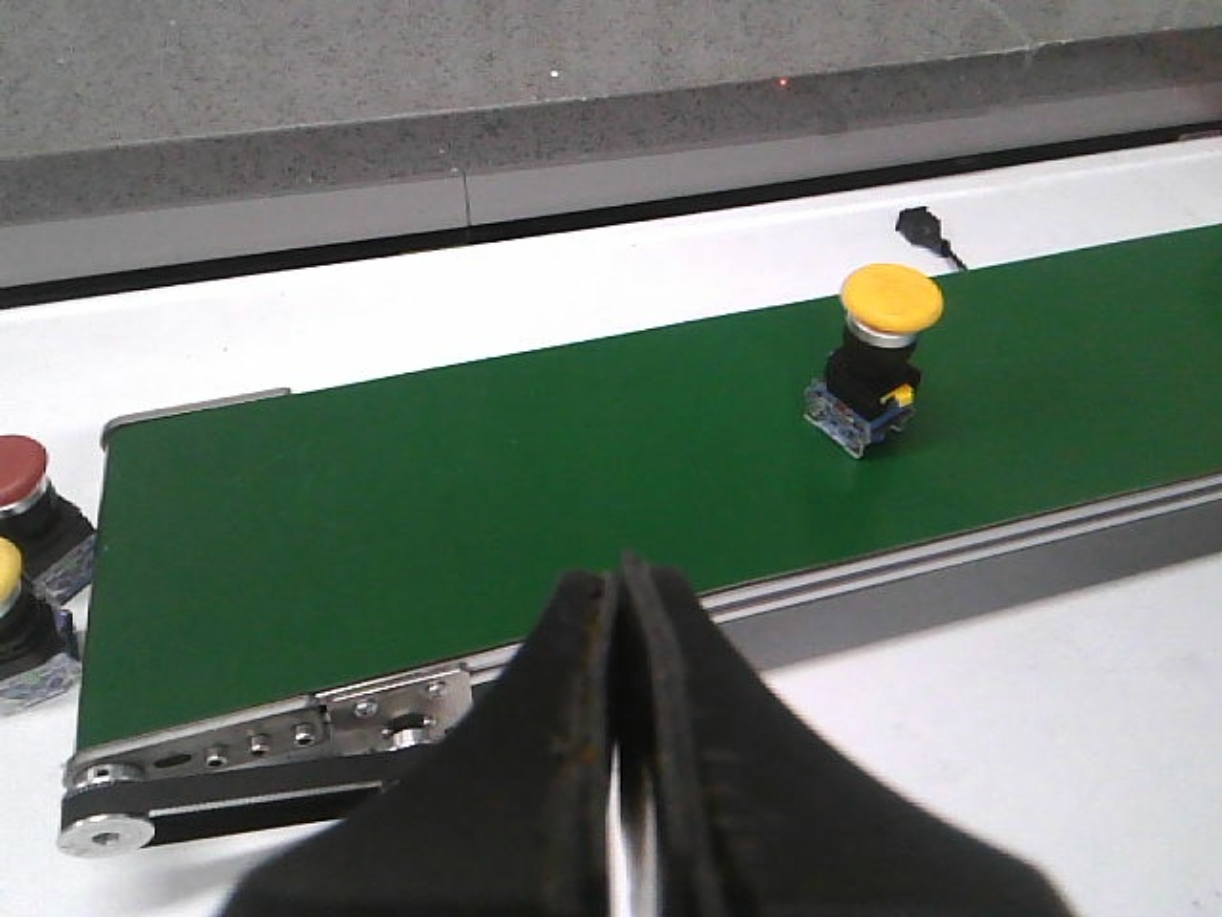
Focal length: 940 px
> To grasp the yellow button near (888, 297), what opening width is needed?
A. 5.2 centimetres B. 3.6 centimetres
B.
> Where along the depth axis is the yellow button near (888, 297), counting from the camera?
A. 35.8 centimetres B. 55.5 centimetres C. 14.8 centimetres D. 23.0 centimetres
A.
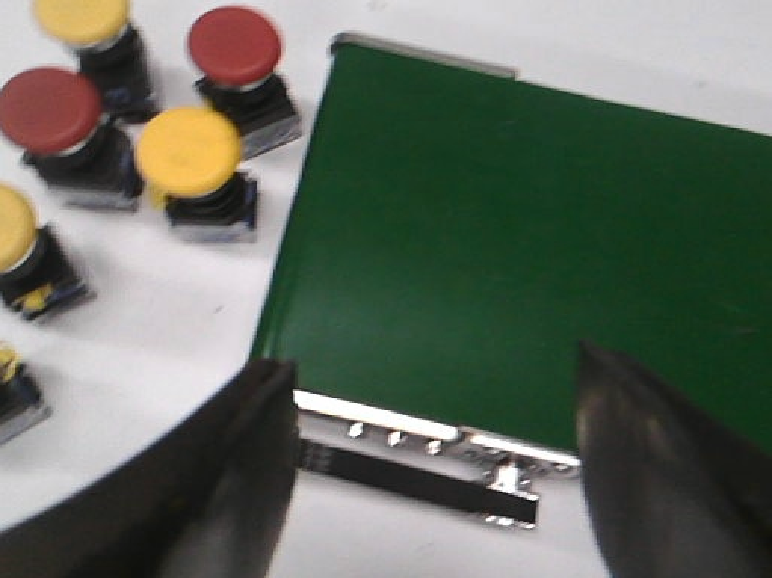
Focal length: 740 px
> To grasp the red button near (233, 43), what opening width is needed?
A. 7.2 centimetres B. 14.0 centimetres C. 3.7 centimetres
C.
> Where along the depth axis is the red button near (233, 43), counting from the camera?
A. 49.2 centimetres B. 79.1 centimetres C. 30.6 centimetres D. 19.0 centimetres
C.
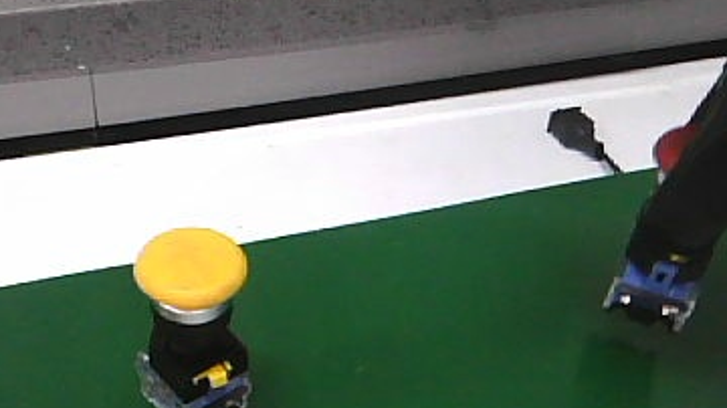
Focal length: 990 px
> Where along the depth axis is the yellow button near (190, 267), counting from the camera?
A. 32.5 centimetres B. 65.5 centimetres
A.
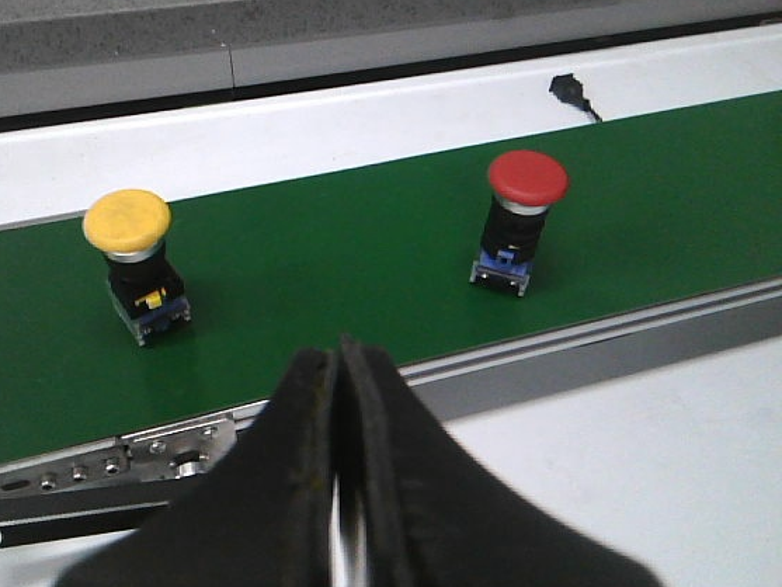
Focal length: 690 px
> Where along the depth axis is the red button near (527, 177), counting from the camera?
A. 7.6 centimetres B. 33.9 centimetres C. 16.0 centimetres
B.
